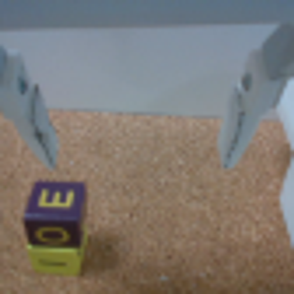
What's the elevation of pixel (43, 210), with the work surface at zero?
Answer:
Approx. 6.8 cm.
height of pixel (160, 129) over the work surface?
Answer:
Approx. 0.0 cm.
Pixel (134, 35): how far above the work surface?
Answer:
Approx. 8.9 cm.
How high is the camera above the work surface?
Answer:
Approx. 26.8 cm.
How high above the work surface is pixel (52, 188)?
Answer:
Approx. 6.9 cm.
